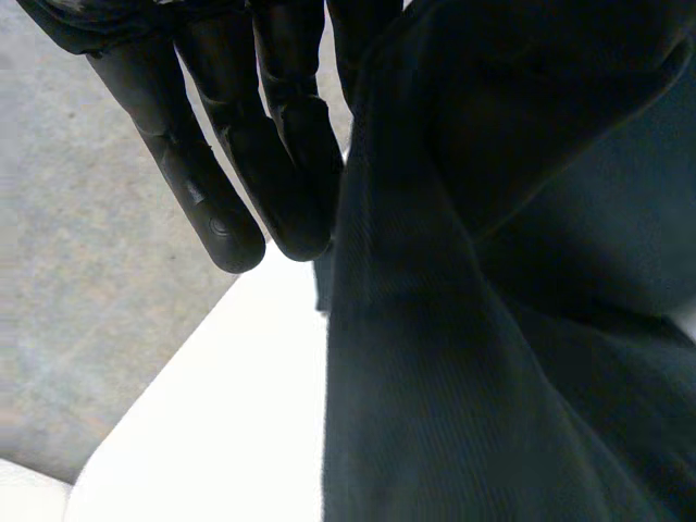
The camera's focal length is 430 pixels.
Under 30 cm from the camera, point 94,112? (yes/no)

no

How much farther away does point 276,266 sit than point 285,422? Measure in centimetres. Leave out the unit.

21.2

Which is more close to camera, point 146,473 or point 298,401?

point 298,401

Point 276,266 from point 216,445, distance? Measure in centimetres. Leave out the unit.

26.3

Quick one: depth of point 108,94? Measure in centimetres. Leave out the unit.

57.1

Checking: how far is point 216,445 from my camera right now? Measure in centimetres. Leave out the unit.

46.5

